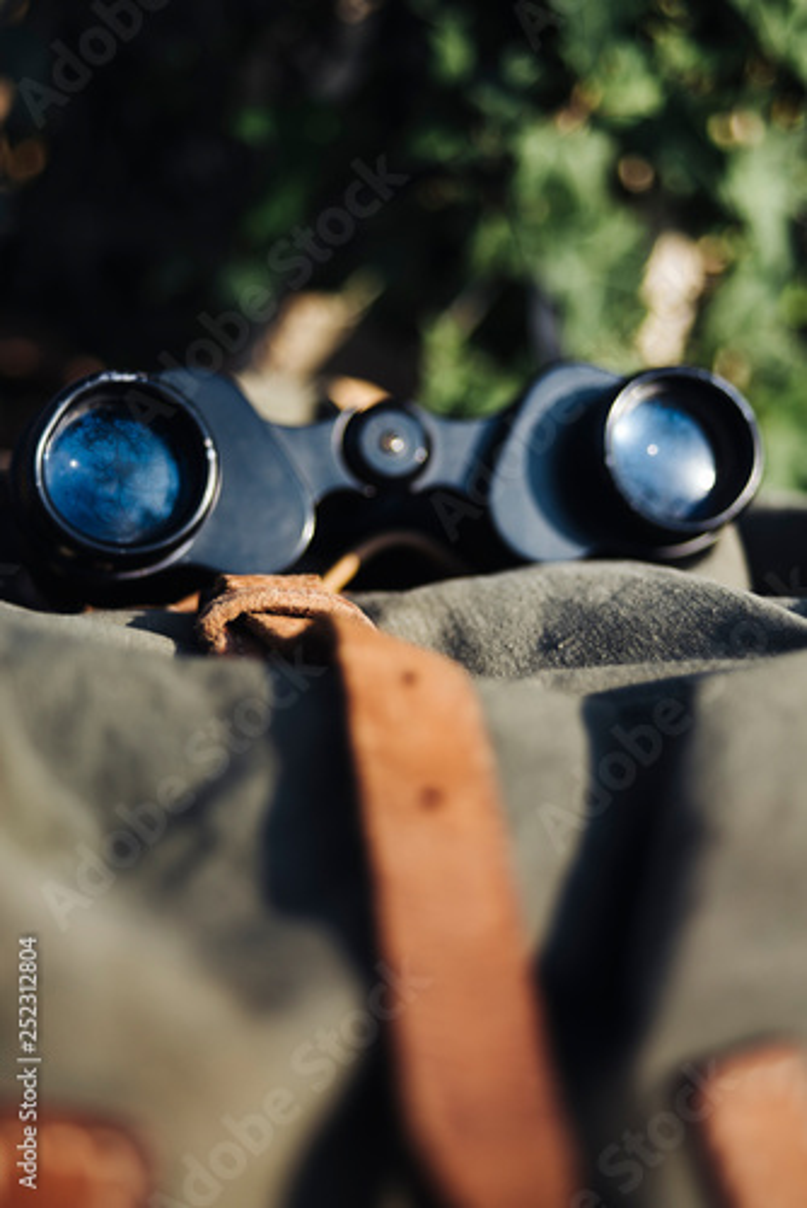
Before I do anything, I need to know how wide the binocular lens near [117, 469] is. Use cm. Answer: 5.8cm.
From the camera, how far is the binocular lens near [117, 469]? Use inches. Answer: 17.4in.
